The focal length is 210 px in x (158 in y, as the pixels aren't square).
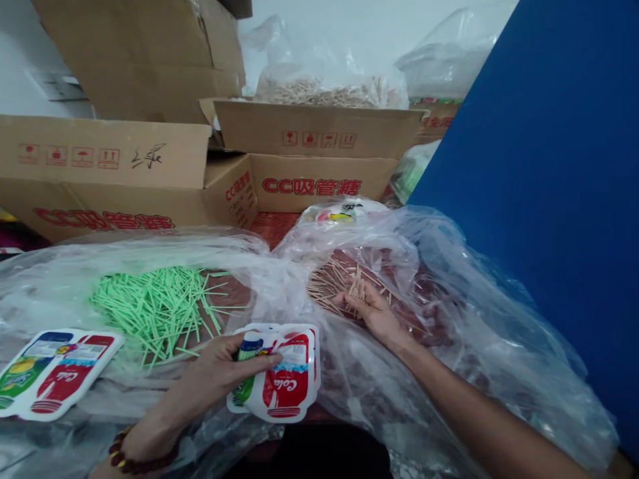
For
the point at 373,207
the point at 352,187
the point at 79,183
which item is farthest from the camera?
the point at 352,187

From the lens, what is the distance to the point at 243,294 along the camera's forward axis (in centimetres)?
45.1

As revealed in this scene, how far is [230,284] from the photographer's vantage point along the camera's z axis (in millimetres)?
451

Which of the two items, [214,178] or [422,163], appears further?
[422,163]

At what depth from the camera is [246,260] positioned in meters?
0.384

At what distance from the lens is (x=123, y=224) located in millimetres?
400

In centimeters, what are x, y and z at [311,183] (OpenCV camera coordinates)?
(-2.6, -22.4, 63.5)

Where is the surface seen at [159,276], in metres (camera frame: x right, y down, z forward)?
(-0.350, 0.107, 0.422)

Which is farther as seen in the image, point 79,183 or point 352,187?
point 352,187

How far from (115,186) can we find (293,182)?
418 mm

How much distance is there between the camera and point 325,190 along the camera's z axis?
0.665 meters

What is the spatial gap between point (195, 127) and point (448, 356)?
64.5 centimetres

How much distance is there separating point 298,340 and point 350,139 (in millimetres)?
578

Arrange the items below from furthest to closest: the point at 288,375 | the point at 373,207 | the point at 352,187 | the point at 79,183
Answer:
the point at 352,187 > the point at 373,207 > the point at 79,183 > the point at 288,375

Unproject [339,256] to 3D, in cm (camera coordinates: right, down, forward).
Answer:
(5.2, 6.0, 57.3)

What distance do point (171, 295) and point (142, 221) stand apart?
0.693 ft

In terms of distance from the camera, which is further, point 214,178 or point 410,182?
point 410,182

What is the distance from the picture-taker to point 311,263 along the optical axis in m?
0.441

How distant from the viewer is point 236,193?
0.467 metres

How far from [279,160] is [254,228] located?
0.270 m

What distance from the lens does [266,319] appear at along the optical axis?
361 millimetres

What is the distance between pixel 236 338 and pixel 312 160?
56.5cm

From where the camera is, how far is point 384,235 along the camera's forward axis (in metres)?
0.450
